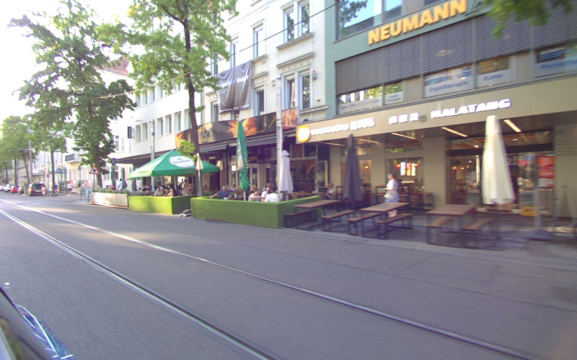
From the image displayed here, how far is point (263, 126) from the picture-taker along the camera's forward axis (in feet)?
48.8

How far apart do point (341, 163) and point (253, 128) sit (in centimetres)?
473

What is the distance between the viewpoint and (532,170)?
21.9 metres

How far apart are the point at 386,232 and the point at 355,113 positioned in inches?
267

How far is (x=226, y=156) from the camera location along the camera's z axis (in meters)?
20.9

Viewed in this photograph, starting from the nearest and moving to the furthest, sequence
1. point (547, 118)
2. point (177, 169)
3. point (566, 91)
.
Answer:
point (566, 91) → point (547, 118) → point (177, 169)

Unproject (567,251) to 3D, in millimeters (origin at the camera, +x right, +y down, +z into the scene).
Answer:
(5509, 1371, 6105)

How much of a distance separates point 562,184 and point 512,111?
325 centimetres

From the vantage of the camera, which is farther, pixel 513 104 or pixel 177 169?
pixel 177 169

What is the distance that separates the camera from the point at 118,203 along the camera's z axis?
19599 mm

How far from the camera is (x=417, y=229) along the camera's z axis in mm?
8856

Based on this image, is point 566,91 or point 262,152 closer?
point 566,91

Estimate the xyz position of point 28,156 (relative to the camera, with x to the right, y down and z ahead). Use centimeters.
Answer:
(-4452, -398, 5117)

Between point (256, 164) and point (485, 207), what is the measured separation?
12.1m

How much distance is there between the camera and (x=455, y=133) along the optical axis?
40.2 ft

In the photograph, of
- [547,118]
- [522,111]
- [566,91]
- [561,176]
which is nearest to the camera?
[566,91]

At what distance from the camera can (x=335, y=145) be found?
14.7m

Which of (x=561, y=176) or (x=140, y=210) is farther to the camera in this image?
(x=140, y=210)

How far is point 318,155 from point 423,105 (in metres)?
6.32

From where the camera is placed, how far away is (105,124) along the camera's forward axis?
24.4m

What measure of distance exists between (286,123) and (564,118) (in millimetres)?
9585

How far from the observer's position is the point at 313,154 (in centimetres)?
1554

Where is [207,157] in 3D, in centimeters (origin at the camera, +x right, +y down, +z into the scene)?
(-591, -159, 2203)
